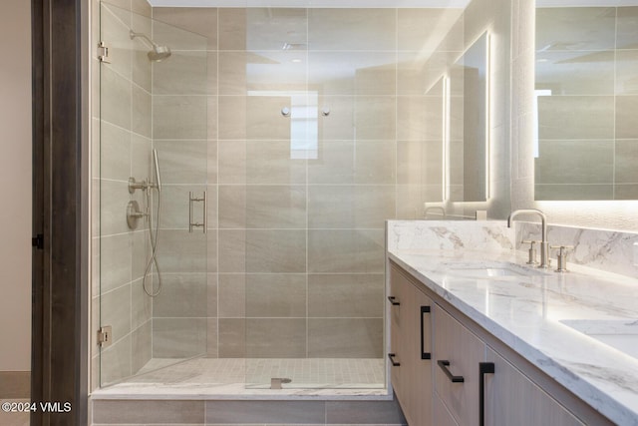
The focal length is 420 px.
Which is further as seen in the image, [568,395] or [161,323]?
[161,323]

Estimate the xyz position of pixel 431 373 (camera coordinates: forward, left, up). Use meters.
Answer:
(1.33, -0.35, -0.51)

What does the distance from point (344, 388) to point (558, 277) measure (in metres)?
1.22

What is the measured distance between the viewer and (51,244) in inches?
80.9

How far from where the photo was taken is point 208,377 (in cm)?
237

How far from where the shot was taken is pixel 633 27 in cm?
136

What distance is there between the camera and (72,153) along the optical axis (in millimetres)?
2066

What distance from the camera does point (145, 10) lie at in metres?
2.82

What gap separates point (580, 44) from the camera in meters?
1.64

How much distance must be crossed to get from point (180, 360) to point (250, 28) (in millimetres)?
1977

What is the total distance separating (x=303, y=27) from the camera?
7.13ft

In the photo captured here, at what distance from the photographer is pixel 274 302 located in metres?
2.25

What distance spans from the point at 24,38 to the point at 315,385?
226 centimetres

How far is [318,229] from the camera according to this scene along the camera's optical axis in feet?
7.34

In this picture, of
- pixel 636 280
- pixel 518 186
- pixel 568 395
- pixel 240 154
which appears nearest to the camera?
pixel 568 395

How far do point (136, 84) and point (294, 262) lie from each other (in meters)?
1.39

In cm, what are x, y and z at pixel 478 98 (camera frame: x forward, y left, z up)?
(235, -90, 64)

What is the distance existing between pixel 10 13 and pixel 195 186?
1262mm

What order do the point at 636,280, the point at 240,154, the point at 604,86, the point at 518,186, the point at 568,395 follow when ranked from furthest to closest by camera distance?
the point at 240,154
the point at 518,186
the point at 604,86
the point at 636,280
the point at 568,395

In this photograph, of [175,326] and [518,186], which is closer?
[518,186]

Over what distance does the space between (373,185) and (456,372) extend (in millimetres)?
1290

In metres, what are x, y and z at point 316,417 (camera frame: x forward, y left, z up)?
(2.10, 0.01, -1.02)
